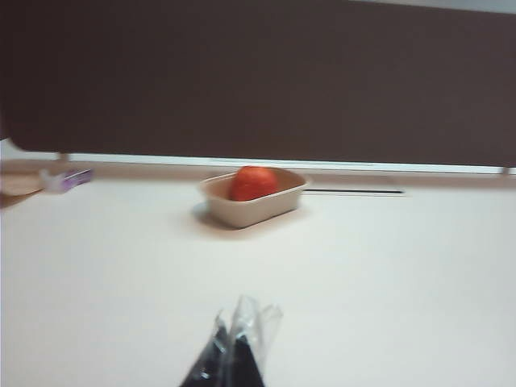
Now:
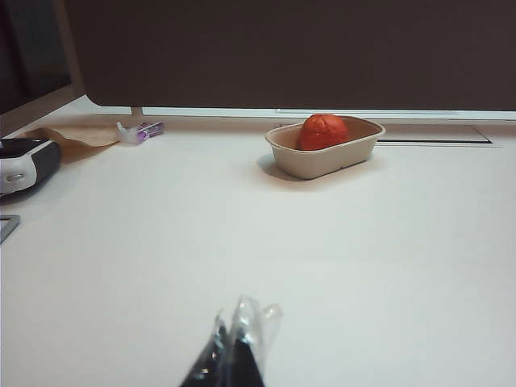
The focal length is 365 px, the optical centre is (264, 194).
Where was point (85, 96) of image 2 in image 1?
[6, 140]
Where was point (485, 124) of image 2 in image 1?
[395, 175]
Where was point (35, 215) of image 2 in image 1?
out of view
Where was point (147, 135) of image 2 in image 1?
[75, 183]
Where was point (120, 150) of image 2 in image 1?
[44, 198]
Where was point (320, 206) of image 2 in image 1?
[251, 255]
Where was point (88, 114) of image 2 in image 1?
[9, 158]
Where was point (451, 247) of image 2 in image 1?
[367, 291]
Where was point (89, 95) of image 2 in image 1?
[12, 140]
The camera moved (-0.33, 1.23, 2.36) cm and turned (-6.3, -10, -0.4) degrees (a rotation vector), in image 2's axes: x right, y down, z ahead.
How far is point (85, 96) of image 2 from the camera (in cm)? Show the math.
In image 1: (6, 140)
Lens distortion: small
Without the rotation = (6, 140) rotated by (6.3, 10, 0.4) degrees = (88, 104)
Parallax in y = 104 - 96 = 8 px, too small to triangulate
Depth ≈ 94.0 cm
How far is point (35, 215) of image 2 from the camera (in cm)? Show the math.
In image 1: out of view, so can't triangulate
Depth ≈ 44.5 cm
